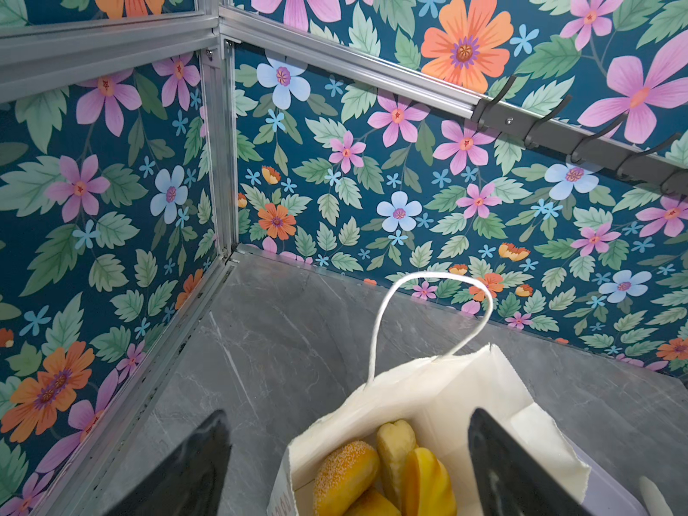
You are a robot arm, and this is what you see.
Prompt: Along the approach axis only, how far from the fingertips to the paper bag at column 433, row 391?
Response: 7.1 inches.

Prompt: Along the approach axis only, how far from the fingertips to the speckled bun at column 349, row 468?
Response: 5.2 inches.

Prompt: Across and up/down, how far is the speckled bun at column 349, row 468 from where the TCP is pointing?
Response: 0.0 inches to the right, then 10.0 inches down.

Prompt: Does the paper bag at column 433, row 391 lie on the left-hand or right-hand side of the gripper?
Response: Right.

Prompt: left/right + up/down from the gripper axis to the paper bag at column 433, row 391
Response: 4.0 inches to the right, then 7.8 inches down.

